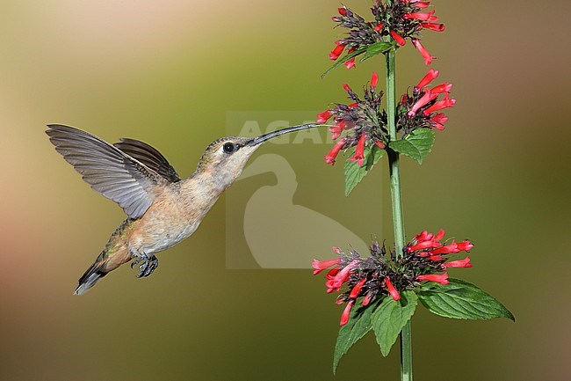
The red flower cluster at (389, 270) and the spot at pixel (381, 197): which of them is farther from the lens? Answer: The spot at pixel (381, 197), I'd say.
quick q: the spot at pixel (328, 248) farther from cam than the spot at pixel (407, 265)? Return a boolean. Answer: True
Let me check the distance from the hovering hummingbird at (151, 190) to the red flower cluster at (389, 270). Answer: It's about 7.8 cm.
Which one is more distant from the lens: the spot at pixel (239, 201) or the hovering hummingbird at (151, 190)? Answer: That would be the spot at pixel (239, 201).
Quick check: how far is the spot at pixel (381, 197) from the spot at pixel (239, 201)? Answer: Straight line: 6.8 cm.
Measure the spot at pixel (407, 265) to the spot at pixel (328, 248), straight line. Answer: My estimate is 15.2 cm.
